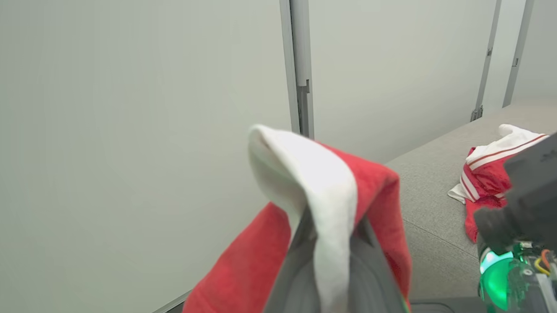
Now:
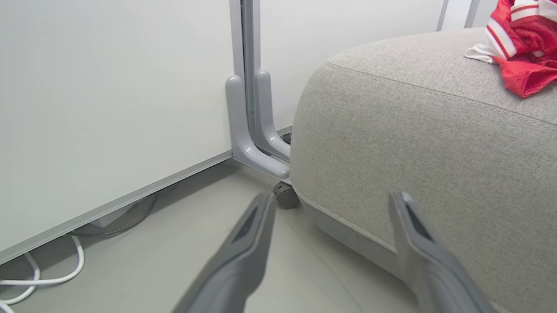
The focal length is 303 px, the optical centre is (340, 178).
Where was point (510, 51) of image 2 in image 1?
[475, 196]
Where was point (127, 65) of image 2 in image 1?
[229, 191]
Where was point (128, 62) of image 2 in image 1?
[230, 189]
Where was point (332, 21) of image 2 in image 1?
[373, 121]
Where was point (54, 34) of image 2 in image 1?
[190, 184]
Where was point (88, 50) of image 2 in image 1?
[208, 188]
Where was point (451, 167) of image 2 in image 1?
[430, 283]
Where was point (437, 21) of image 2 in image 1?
[481, 87]
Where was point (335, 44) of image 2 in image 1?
[377, 136]
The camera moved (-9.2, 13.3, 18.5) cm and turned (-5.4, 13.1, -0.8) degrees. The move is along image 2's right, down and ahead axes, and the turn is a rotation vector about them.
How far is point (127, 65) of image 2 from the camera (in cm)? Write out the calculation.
Same point in image 1: (229, 191)
Lens distortion: too large to triangulate
Estimated depth ≈ 44.6 cm
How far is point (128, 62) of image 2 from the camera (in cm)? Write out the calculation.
Same point in image 1: (230, 189)
Lens distortion: too large to triangulate
Estimated depth ≈ 44.6 cm
